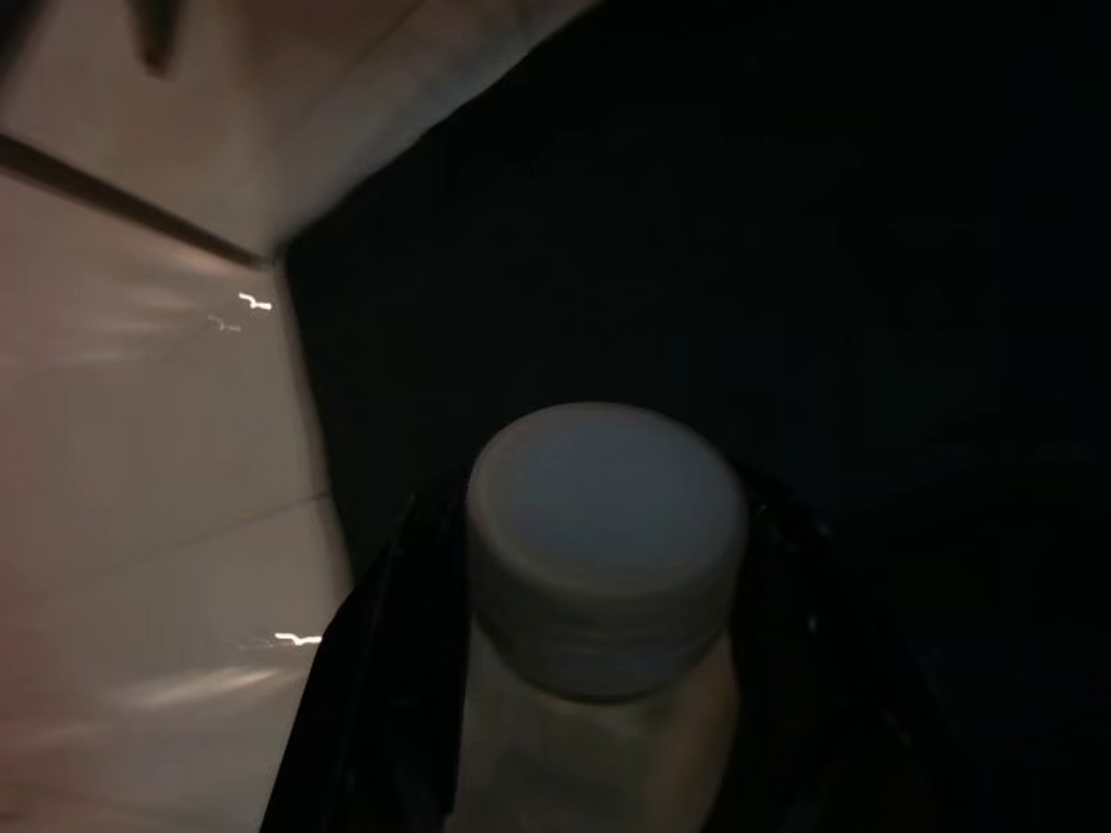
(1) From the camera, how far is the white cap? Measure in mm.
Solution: 77 mm
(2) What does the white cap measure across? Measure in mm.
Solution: 29 mm
